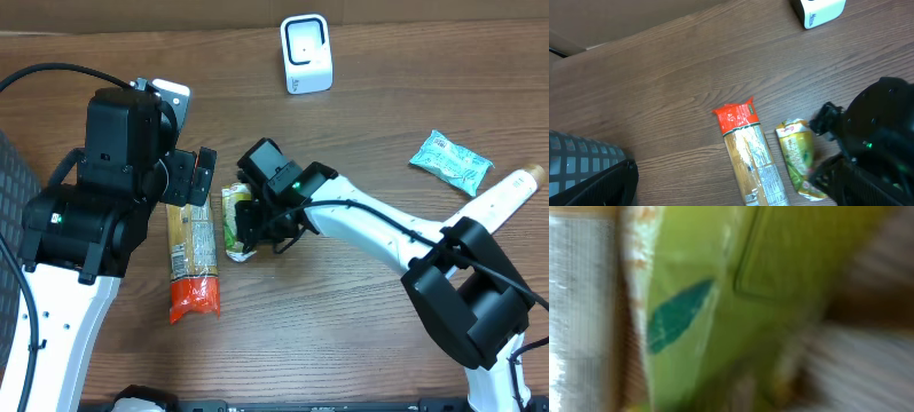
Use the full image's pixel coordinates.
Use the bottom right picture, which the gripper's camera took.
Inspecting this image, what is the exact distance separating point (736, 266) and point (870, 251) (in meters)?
0.05

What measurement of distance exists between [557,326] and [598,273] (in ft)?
0.07

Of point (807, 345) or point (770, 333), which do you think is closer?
point (770, 333)

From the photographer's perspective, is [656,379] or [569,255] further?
[569,255]

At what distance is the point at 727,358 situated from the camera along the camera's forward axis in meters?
0.09

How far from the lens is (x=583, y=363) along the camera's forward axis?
0.14m

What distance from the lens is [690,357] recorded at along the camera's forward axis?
3.18 inches

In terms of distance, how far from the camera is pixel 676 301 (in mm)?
79

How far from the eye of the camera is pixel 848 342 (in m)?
0.12

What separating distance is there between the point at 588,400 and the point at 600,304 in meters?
0.04

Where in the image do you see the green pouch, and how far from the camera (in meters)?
(757, 267), 0.080 meters

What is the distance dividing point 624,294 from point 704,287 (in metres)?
0.07

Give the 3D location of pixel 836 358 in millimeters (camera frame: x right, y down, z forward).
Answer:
(30, 14, 121)

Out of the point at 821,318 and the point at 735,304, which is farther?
the point at 821,318

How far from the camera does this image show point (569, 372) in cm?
13.6

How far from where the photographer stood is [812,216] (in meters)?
0.08

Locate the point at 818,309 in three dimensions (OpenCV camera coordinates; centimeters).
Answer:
(2.4, 0.0, 11.8)

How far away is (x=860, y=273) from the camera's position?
0.11 metres
